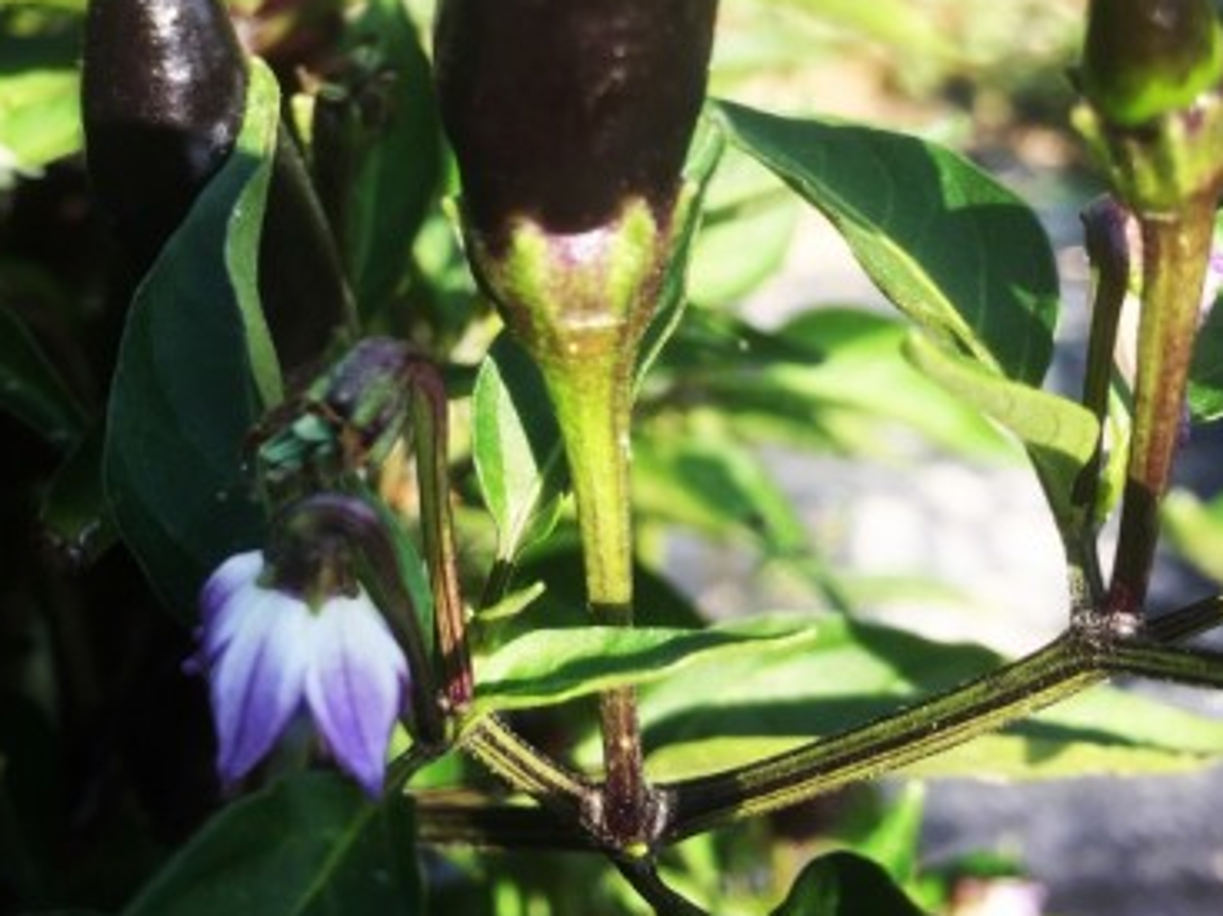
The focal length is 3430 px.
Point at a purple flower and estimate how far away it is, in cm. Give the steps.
Position in the image: (298, 671)
Edges: (201, 597), (388, 741)
Size in pixels = √((388 - 201)² + (741 - 597)²) = 236 px
True size ≈ 1.4 cm
Distance from the camera = focal length × true size / size in pixels = 3430 × 1.4 / 236 = 20.3 cm
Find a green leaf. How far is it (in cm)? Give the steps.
Position in the image: (194, 378)
Edges: (161, 591), (254, 64)
Size in pixels = √((254 - 161)² + (591 - 64)²) = 535 px
True size ≈ 3.5 cm
Distance from the camera = focal length × true size / size in pixels = 3430 × 3.5 / 535 = 22.4 cm
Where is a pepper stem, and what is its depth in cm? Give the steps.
Position in the image: (591, 421)
Edges: (571, 234), (631, 847)
Size in pixels = √((631 - 571)² + (847 - 234)²) = 616 px
True size ≈ 3.8 cm
Distance from the camera = focal length × true size / size in pixels = 3430 × 3.8 / 616 = 21.2 cm
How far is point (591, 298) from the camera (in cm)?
21.0
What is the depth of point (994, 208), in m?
0.235
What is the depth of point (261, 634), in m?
0.204
